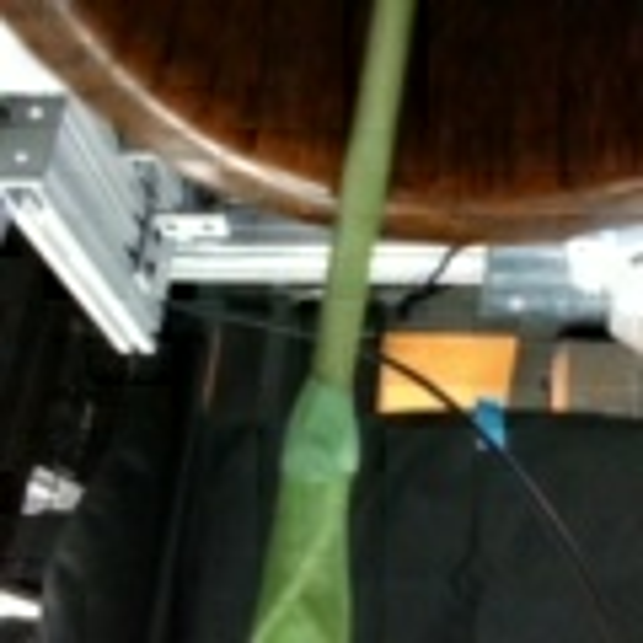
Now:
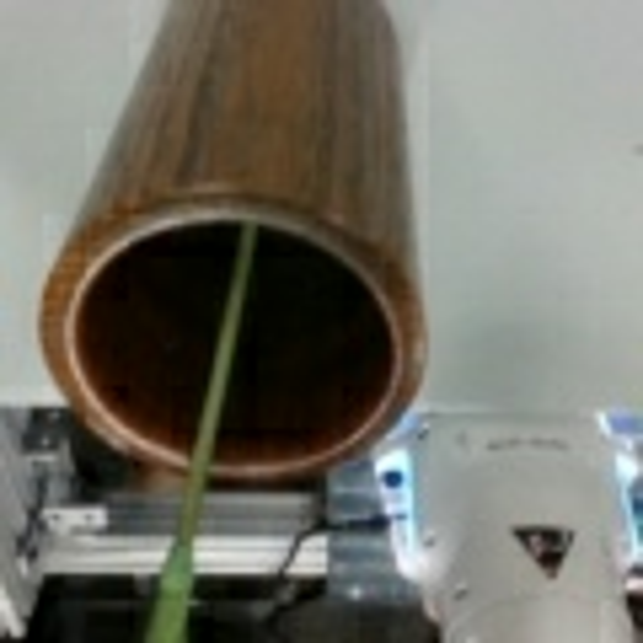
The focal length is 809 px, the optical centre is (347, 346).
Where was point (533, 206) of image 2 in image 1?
out of view
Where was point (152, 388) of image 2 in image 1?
[253, 31]
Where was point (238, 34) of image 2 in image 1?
out of view
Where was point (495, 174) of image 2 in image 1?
out of view
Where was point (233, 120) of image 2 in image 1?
out of view
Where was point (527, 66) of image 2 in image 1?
out of view
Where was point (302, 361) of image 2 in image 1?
out of view
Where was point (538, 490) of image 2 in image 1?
out of view
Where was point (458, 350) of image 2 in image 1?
out of view
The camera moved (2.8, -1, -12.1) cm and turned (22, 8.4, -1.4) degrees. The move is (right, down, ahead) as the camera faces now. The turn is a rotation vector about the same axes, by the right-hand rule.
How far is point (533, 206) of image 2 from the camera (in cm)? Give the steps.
Match in image 1: out of view, so can't triangulate
Depth by eye ~ 33.3 cm
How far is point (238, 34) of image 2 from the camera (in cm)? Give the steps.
Match in image 1: out of view, so can't triangulate
Depth by eye ~ 21.3 cm
